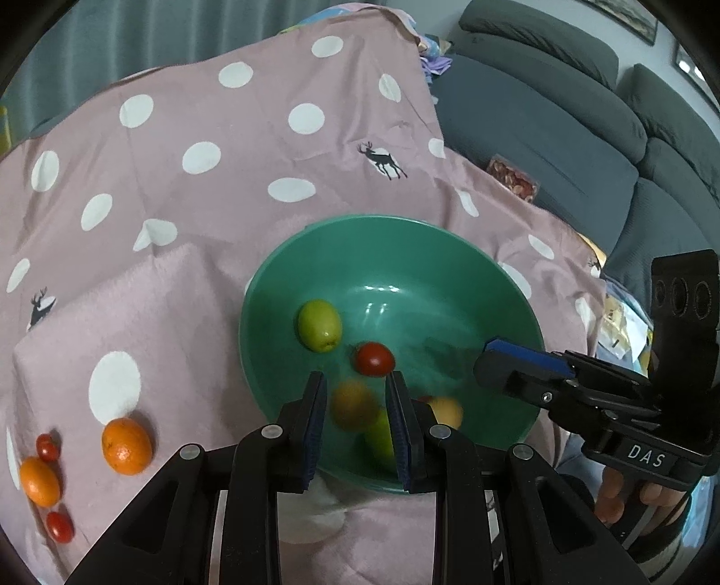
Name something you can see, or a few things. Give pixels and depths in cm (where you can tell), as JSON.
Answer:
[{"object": "pink spotted cloth", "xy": [225, 158], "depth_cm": 37.6}, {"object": "grey sofa", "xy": [563, 126], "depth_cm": 45.0}, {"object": "brown fruit", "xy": [353, 405]}, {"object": "cherry tomato", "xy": [374, 359], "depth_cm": 20.7}, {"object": "green bowl", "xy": [450, 252], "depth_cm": 23.1}]

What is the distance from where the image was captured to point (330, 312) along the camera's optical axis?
21.8cm

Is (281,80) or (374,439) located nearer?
(374,439)

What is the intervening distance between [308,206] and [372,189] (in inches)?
4.76

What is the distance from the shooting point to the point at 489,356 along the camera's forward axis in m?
0.119

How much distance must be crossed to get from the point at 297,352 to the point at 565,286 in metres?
0.457

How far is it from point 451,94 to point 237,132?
530 mm

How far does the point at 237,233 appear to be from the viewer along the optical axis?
0.965 feet

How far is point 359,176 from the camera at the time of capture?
16.75 inches

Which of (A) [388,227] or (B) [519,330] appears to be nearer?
(B) [519,330]

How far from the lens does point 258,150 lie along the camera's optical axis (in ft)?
1.302

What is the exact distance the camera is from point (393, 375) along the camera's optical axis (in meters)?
0.114

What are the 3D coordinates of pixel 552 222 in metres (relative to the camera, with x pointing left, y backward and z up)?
(-0.424, -0.471, 0.183)

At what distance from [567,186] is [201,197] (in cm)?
72.7

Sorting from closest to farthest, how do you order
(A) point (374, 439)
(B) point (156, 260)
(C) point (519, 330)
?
(A) point (374, 439) → (C) point (519, 330) → (B) point (156, 260)

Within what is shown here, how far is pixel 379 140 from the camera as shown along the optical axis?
46.4cm

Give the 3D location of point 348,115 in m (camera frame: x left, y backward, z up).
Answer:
(0.016, -0.431, 0.360)

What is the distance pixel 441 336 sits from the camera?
0.252m
